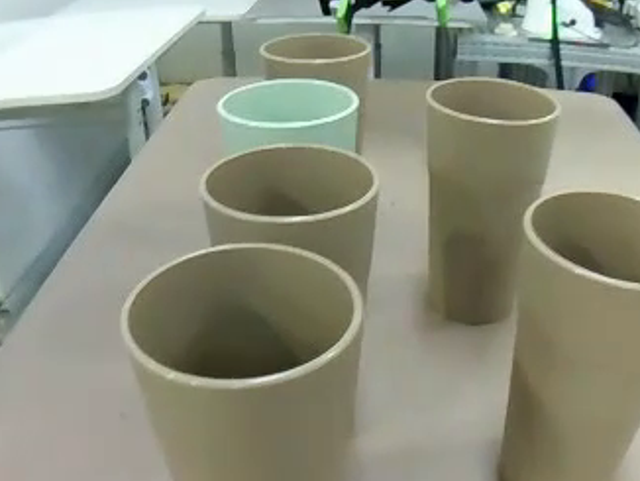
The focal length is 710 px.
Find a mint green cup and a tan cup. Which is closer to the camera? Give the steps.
Mint green cup: pixel (291, 105), depth ≈ 47.0 cm
Tan cup: pixel (615, 354), depth ≈ 28.1 cm
Depths: 28.1 < 47.0
Closer to the camera: tan cup
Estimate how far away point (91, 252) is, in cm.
61.0
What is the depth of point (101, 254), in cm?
61.0
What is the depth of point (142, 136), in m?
1.366
